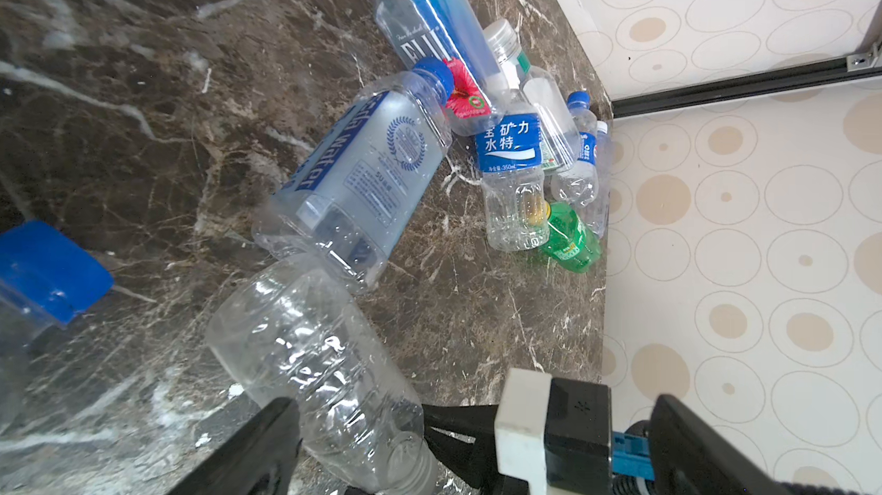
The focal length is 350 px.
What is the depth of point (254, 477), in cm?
7.6
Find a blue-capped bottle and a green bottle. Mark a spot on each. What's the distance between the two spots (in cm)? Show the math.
Blue-capped bottle: pixel (424, 16), depth ~ 24.2 cm
Green bottle: pixel (572, 246), depth ~ 42.2 cm
Gap in the image plane ~ 22.2 cm
Depth gap = 42.2 - 24.2 = 18.0 cm
Straight-line distance = sqrt(gap in the image plane**2 + depth gap**2) = sqrt(22.2**2 + 18.0**2) = 28.6 cm
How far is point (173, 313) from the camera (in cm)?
16.1
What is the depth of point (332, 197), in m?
0.165
